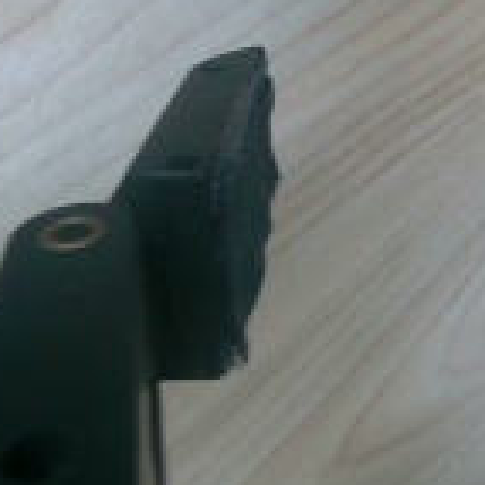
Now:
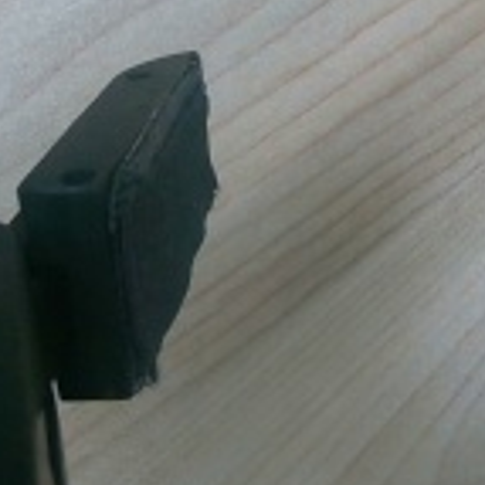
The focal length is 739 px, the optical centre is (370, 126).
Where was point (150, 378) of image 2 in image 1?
on the gripper
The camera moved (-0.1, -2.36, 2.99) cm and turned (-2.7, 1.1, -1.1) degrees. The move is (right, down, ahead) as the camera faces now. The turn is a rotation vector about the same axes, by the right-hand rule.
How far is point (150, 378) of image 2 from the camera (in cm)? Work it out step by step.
Match in image 1: it moves with the camera, so can't triangulate
Depth ≈ 8.2 cm
